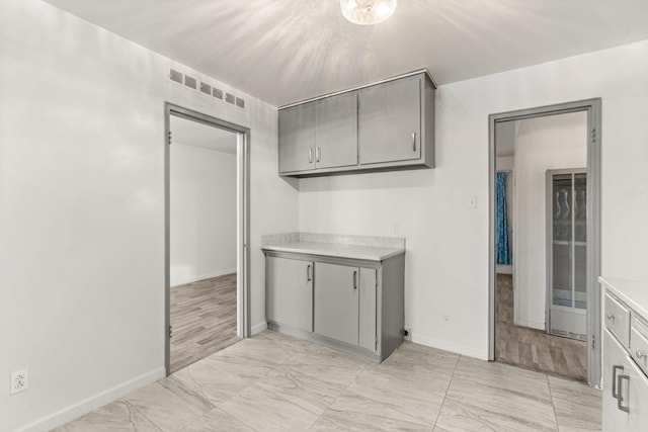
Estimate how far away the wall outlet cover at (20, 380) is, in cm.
165.6
